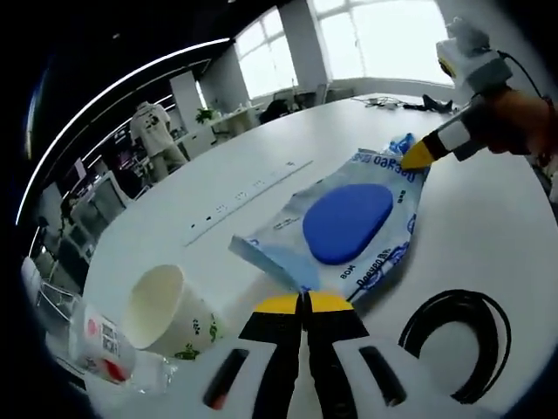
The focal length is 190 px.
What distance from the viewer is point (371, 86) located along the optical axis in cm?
175.8

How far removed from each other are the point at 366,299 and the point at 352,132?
0.464 m

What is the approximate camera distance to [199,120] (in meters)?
2.663

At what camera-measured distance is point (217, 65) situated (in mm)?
3461

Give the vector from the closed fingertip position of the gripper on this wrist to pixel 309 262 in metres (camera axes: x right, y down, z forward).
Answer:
(0.013, -0.014, 0.019)

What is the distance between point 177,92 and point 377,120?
5.437m

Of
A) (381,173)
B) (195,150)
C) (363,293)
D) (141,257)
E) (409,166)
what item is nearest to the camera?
(363,293)

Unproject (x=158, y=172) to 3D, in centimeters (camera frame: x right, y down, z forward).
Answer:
(-177.6, -55.1, 182.4)

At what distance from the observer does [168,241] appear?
0.275 m

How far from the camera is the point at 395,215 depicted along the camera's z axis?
6.38 inches

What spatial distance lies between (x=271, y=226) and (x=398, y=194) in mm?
134

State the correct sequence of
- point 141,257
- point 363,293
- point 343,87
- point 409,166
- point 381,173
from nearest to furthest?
point 363,293 → point 409,166 → point 381,173 → point 141,257 → point 343,87

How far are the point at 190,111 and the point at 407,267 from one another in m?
5.622

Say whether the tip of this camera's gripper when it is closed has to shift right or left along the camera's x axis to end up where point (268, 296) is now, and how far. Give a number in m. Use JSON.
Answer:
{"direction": "left", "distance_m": 0.025}

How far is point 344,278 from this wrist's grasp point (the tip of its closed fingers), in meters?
0.039

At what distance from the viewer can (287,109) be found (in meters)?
2.115

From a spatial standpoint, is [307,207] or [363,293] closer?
[363,293]

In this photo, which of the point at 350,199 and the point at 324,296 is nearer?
the point at 324,296

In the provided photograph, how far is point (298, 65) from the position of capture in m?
2.219

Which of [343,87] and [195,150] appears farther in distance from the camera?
[195,150]

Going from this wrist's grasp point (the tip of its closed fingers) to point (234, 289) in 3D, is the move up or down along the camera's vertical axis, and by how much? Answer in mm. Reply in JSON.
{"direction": "down", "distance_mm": 28}

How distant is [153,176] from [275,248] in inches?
101.71

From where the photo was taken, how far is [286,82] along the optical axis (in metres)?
2.689

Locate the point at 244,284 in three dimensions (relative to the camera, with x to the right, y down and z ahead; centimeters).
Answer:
(-5.5, 7.2, 18.0)

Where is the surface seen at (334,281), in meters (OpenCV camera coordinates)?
(0.028, 0.049, 0.130)

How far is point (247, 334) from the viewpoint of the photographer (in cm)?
6.5

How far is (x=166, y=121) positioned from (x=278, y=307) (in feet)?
8.456
